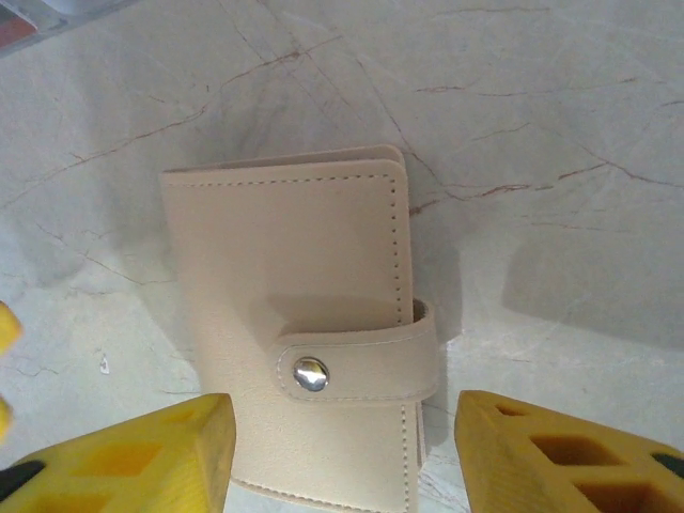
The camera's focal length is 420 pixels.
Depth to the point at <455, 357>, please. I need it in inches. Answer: approx. 4.8 inches
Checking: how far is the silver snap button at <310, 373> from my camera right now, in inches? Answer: approx. 4.2 inches
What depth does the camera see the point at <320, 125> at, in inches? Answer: approx. 4.6 inches
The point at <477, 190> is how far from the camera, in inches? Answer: approx. 4.2 inches
